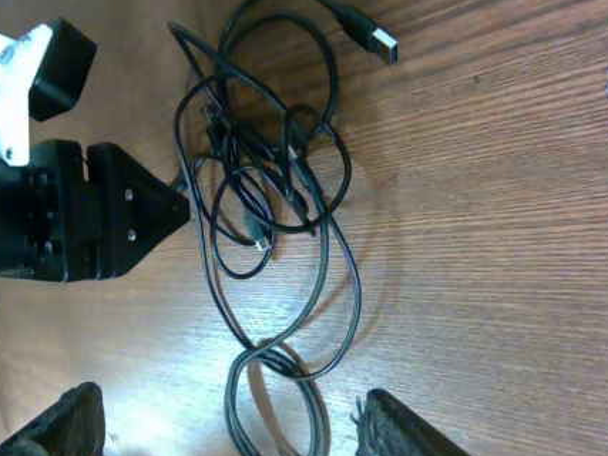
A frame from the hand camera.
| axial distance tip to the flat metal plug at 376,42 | 0.153m |
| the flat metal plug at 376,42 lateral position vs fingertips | right: 0.062m |
